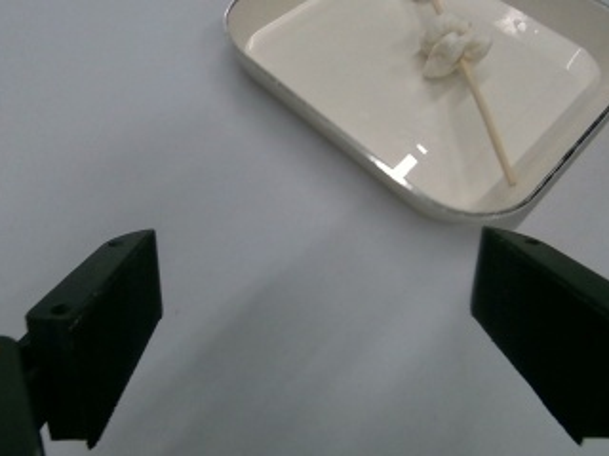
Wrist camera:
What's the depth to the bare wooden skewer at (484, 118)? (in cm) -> Roughly 18.9 cm.
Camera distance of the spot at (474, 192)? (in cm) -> Roughly 17.1 cm.
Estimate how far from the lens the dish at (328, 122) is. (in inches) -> Roughly 6.3 in.
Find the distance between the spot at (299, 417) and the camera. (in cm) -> Roughly 12.9 cm.
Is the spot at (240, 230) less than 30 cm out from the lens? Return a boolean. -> True
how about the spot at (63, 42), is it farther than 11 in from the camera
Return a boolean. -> False
